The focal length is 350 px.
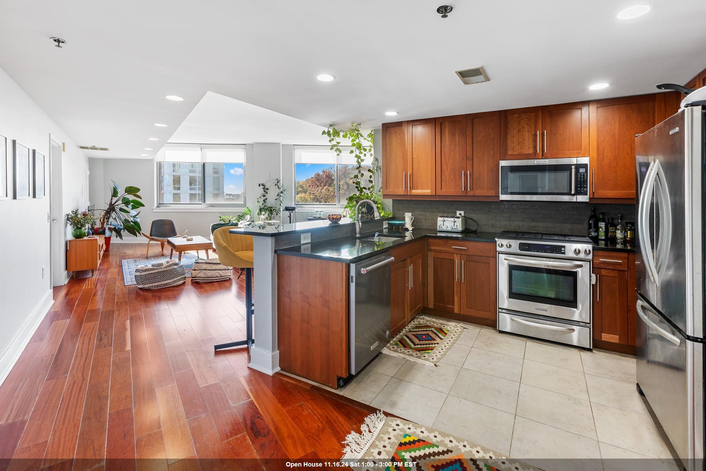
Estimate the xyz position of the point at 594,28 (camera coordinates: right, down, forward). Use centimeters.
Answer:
(130, -112, 191)

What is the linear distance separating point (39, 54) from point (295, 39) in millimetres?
1829

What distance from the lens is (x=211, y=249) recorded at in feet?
25.0

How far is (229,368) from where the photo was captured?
2.70 meters

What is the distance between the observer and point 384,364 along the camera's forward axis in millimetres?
2781

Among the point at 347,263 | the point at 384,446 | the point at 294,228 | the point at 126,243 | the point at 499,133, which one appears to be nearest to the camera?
the point at 384,446

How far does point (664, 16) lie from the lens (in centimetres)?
177

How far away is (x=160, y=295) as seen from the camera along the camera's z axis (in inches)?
184

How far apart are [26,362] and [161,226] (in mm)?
5569

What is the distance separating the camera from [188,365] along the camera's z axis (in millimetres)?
2734

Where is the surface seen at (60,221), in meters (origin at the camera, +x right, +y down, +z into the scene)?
(-4.32, -0.20, 5.23)

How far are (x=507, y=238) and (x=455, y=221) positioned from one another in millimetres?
743

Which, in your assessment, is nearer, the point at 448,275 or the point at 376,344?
the point at 376,344

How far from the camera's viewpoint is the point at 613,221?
11.2 ft

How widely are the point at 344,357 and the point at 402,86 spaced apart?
216 cm

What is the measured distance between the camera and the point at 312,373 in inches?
99.3

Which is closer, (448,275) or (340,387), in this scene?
(340,387)

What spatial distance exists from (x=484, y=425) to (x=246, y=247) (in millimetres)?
2625

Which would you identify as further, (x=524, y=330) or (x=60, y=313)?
(x=60, y=313)

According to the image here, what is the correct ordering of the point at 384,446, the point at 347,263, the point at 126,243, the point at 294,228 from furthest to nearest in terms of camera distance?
the point at 126,243 → the point at 294,228 → the point at 347,263 → the point at 384,446

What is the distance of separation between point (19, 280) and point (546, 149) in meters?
4.96

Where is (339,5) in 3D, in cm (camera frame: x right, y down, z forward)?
(-7, -110, 169)

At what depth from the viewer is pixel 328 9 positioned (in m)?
1.73
